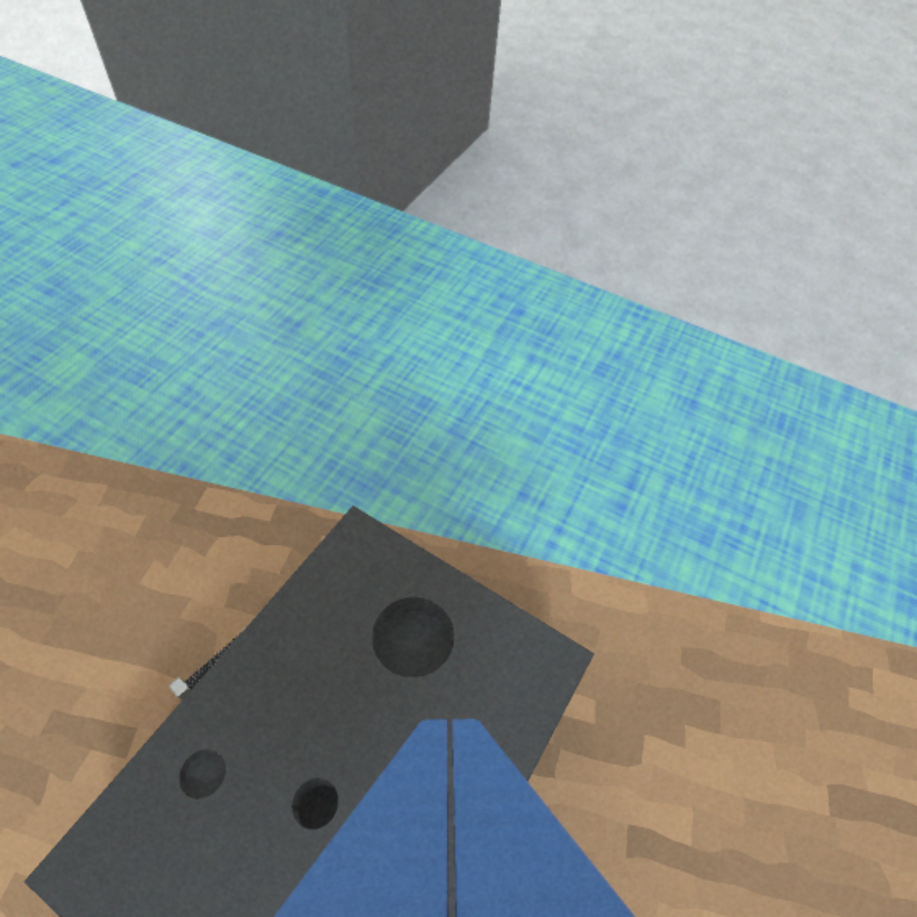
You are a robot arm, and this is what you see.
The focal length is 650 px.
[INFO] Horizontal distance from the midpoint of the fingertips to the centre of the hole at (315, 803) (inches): 1.1
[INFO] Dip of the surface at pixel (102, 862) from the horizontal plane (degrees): 0
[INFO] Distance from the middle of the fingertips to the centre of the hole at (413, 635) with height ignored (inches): 1.6
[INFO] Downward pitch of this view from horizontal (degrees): 55
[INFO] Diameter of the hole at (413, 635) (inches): 0.9
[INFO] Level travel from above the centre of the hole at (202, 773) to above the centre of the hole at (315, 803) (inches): 1.1
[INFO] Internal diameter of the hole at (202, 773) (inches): 0.4
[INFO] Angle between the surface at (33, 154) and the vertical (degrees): 90
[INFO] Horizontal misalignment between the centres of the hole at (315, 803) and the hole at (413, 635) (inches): 1.8
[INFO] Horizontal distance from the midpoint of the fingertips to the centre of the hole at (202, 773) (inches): 2.2
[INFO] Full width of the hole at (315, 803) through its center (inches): 0.4
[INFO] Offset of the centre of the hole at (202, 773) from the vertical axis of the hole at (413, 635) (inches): 2.3
